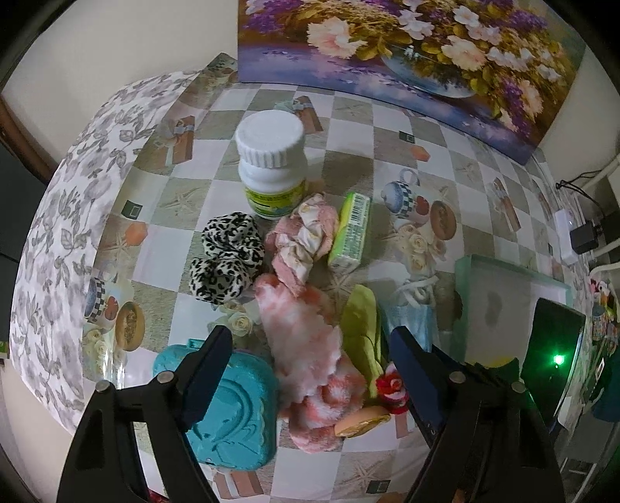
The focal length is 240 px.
Along the camera's viewing axis, point column 140, row 404 is 0.057 m out.
Comparing how far point column 385, row 338 and point column 165, row 120 are from the camera, the farther is point column 165, row 120.
The camera is separated from point column 396, row 410 by 0.167 m.
